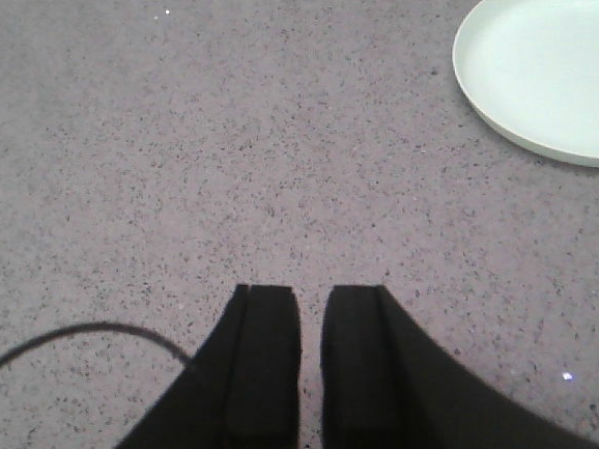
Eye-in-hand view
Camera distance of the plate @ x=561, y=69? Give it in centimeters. Roughly 33.2 cm.
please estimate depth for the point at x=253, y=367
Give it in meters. Roughly 0.087 m.
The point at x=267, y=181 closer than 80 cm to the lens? Yes.
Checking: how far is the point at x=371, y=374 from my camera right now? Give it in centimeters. Roughly 8.7 cm.
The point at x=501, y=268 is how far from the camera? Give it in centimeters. Roughly 27.0 cm.
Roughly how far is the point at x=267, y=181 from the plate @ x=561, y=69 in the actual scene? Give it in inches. Roughly 8.2 in.
